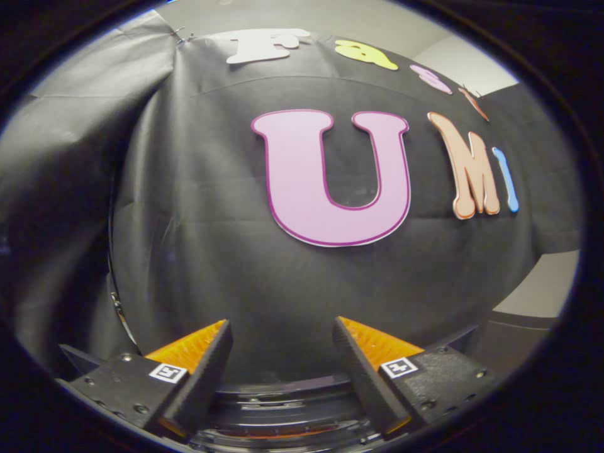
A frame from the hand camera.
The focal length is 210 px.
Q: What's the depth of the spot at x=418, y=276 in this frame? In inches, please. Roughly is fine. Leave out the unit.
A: 14
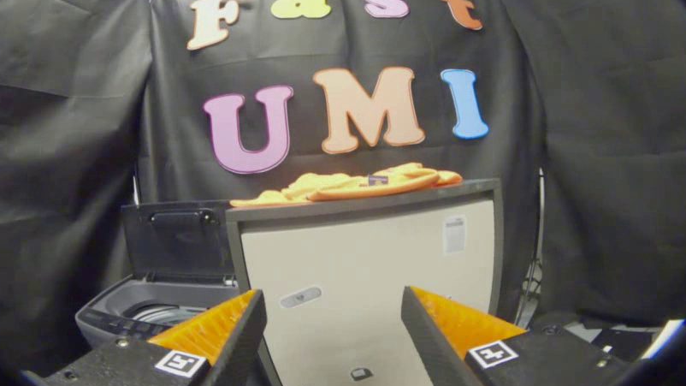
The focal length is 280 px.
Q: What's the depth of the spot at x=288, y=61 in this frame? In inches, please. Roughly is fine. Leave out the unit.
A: 32
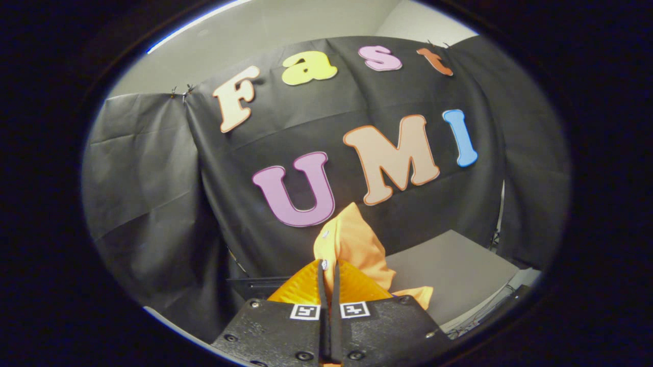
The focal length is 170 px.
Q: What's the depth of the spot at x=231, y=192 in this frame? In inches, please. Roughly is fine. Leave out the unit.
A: 19
